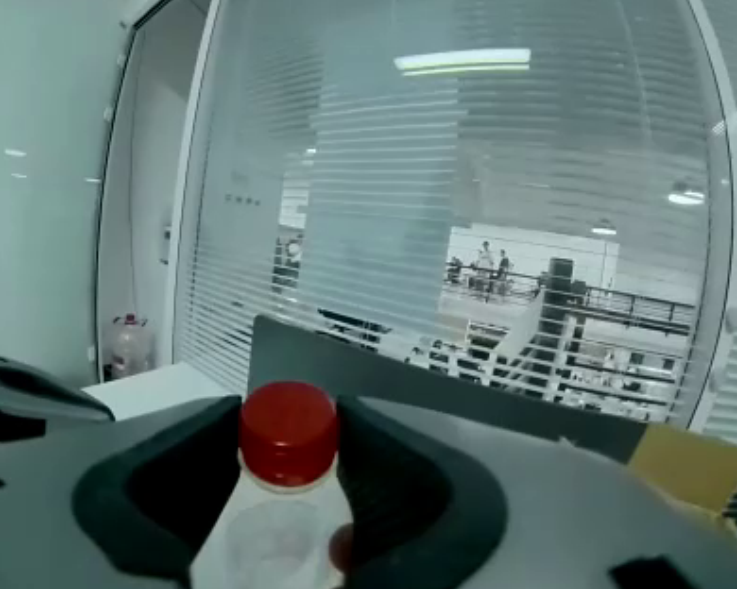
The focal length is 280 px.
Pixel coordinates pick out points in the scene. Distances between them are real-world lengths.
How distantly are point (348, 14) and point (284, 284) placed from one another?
0.679 meters

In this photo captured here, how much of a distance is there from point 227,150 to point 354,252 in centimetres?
48.3

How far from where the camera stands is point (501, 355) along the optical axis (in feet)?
1.681

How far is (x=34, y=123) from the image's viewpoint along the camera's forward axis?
0.572 metres

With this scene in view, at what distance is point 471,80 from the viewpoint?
0.452 meters

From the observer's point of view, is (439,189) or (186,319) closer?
(439,189)

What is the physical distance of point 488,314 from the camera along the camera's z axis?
0.516 m

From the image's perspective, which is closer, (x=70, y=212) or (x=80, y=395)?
(x=80, y=395)

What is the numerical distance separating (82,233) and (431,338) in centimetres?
169.7

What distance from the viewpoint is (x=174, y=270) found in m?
0.739

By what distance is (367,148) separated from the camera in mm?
548

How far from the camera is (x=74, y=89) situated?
2.280 ft

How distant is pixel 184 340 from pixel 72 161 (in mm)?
1192

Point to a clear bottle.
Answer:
(280,540)

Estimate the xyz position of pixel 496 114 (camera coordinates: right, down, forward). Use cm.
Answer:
(24.4, -30.7, 45.2)

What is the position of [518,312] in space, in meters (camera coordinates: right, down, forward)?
(0.260, 0.034, 0.496)

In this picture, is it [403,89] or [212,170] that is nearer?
[403,89]

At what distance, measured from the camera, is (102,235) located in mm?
1098
